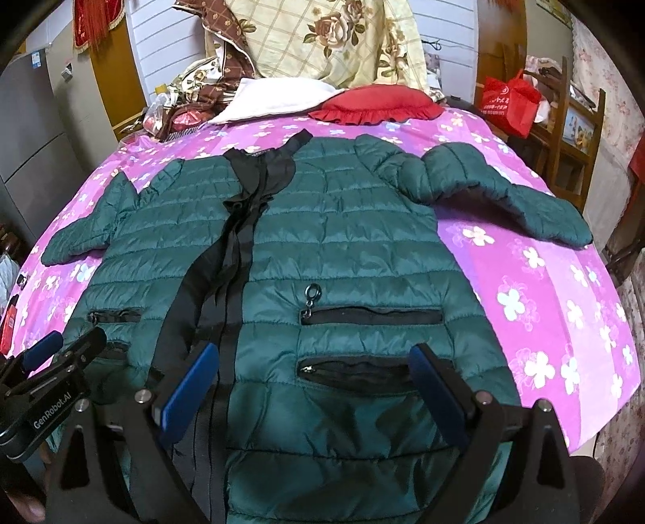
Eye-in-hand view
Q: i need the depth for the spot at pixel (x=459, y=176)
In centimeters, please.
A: The depth is 22.0 centimeters.
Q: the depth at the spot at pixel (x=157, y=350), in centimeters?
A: Roughly 16.0 centimeters.
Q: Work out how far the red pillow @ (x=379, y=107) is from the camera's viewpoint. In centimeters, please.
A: It's roughly 53.3 centimeters from the lens.
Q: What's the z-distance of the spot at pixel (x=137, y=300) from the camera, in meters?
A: The depth is 0.210 meters.
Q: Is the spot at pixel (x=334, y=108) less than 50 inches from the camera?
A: Yes.
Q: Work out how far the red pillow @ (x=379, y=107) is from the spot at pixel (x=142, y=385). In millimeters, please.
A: It comes to 733 millimeters.
